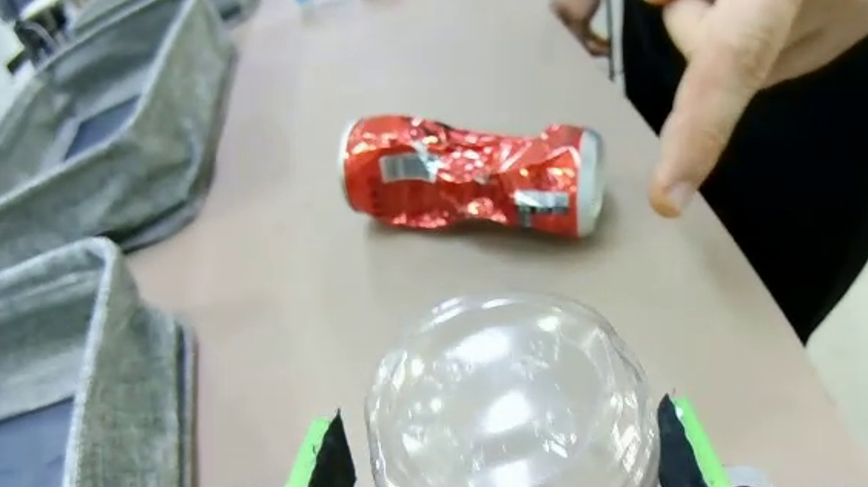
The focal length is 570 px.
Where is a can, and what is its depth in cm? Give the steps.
Pixel: (474, 174)
Endpoints: (468, 222), (474, 132)
Size in pixels = √((474 − 468)² + (222 − 132)²) = 90 px
True size ≈ 4.4 cm
Distance from the camera = focal length × true size ÷ size in pixels = 570 × 4.4 ÷ 90 = 27.9 cm
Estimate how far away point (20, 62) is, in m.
0.625
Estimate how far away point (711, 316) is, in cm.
23.2
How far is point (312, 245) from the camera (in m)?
0.299
